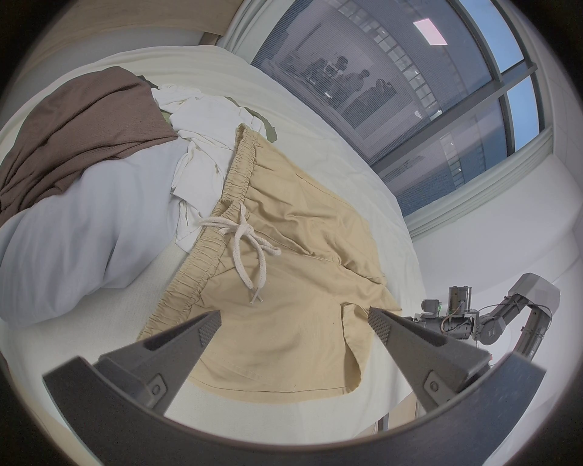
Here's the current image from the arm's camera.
Prompt: Please report the distance between the lens and pixel [262, 251]. A rough figure will do. Spell it out.
Response: One hundred ninety-four millimetres

Prompt: How far apart, point to point, are pixel [421, 158] and pixel [354, 195]? A rough figure will do. Spell it out.
Response: One thousand twenty-six millimetres

Prompt: Estimate the true distance between pixel [196, 285] and pixel [340, 266]. A rough figure will do. Spell it out.
Response: Two hundred forty-four millimetres

Prompt: nearer the camera? pixel [196, 285] or pixel [354, 195]
Response: Pixel [196, 285]

Prompt: Between pixel [231, 313] and pixel [340, 266], what's closest to the camera?
Response: Pixel [231, 313]

Prompt: Of the two, pixel [383, 250] and pixel [421, 158], which one is farther back?
Response: Pixel [421, 158]

Prompt: I'm wondering how far pixel [231, 313] is from pixel [383, 250]. A rough figure will do. Spell it out.
Response: Five hundred ten millimetres

